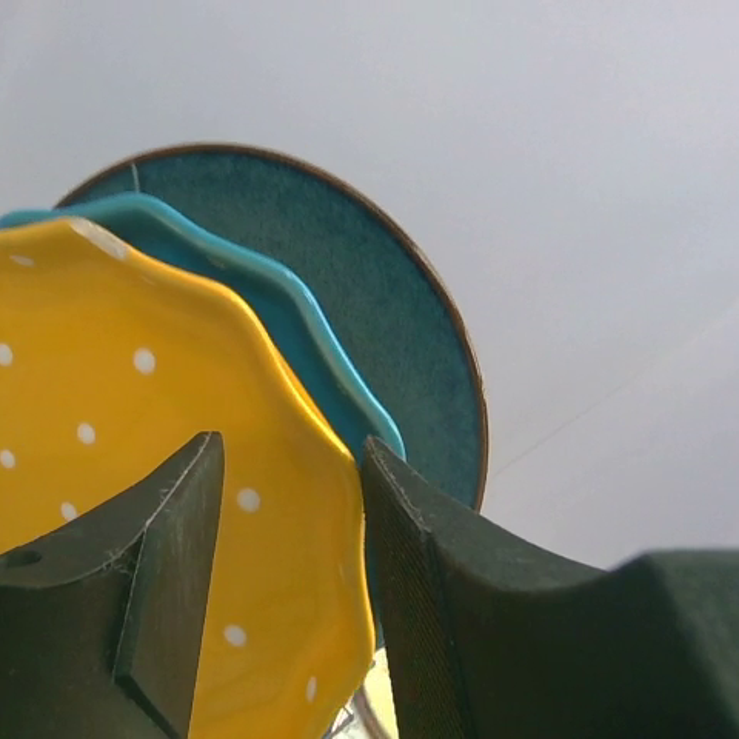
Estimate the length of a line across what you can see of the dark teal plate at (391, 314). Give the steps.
True size ~ 14.8 cm
Edge pixels: (147, 152), (484, 404)
Apparent size = sqrt((484 - 147)**2 + (404 - 152)**2) = 421 px
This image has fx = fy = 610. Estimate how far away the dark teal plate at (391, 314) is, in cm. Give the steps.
Distance = focal length * true size / apparent size = 610 * 14.8 / 421 = 21.4 cm
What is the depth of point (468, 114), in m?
0.405
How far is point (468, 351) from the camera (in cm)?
19.6
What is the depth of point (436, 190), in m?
0.449
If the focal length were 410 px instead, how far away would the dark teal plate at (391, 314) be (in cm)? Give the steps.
Distance = focal length * true size / apparent size = 410 * 14.8 / 421 = 14.4 cm
